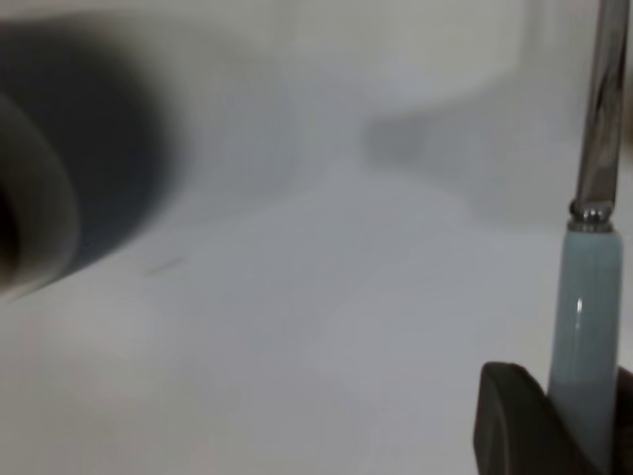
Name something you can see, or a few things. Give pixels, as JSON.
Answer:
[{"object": "blue spoon", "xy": [588, 328]}]

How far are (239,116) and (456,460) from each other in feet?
0.67

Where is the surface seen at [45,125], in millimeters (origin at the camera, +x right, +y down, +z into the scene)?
(-121, -54, 275)

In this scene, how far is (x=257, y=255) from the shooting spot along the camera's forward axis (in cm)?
28.3

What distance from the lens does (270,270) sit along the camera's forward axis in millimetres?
285

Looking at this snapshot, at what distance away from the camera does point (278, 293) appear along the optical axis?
0.29 m

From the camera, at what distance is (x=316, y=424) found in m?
0.32

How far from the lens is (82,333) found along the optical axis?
33.0cm

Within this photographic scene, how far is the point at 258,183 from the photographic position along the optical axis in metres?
0.27

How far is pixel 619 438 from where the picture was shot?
0.11 metres

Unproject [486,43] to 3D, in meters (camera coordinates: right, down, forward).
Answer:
(0.063, -0.073, 0.221)

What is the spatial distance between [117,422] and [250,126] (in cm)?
20.6

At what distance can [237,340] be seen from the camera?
30.9 cm

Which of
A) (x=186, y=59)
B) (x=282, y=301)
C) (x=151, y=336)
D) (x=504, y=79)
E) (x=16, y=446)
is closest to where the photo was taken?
(x=504, y=79)

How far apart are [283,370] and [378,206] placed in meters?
0.11

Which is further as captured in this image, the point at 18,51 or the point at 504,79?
the point at 18,51

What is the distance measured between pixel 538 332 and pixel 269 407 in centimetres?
14.4
